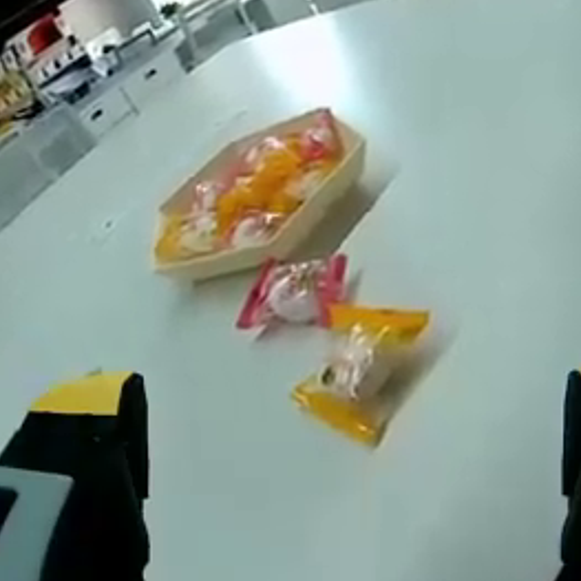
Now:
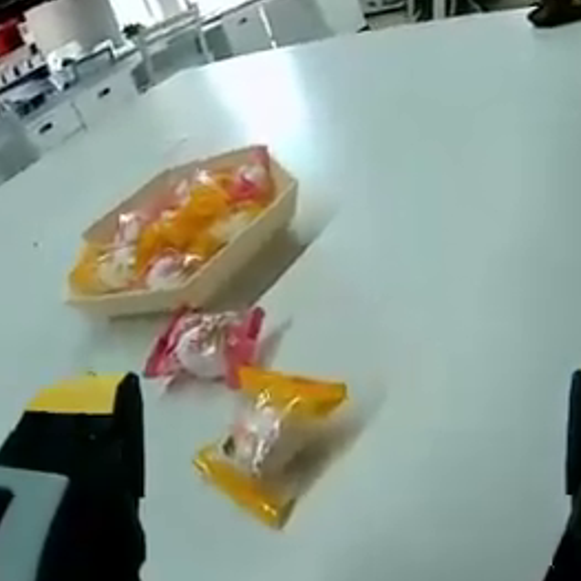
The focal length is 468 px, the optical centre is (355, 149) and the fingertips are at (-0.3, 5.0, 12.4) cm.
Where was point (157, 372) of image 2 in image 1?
[251, 322]
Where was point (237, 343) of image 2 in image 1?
[325, 286]
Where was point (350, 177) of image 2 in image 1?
[406, 133]
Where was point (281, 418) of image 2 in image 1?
[374, 345]
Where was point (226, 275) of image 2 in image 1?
[305, 230]
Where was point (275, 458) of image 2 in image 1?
[369, 382]
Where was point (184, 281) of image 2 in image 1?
[268, 238]
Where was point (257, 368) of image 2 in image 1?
[346, 305]
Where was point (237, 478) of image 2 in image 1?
[335, 404]
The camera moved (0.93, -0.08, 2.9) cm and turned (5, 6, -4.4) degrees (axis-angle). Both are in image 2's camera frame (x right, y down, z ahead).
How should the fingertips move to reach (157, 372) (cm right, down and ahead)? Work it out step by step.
Match in image 1: (251, 322)
Lens distortion: too large to triangulate
Depth by eye ~ 21.9 cm
Right of the camera ~ -10.9 cm
Down from the camera ~ 12.3 cm
Offset = (right, down, depth) - fingertips = (-10.9, 12.3, 21.9) - (-0.3, 5.0, 12.4) = (-10.6, 7.3, 9.5) cm
Between the fingers? no
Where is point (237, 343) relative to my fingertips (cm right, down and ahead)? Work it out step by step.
Match in image 1: (325, 286)
Lens distortion: too large to triangulate
Depth by eye ~ 21.7 cm
Right of the camera ~ -6.0 cm
Down from the camera ~ 9.9 cm
Offset = (right, down, depth) - fingertips = (-6.0, 9.9, 21.7) - (-0.3, 5.0, 12.4) = (-5.7, 4.9, 9.3) cm
Between the fingers? no
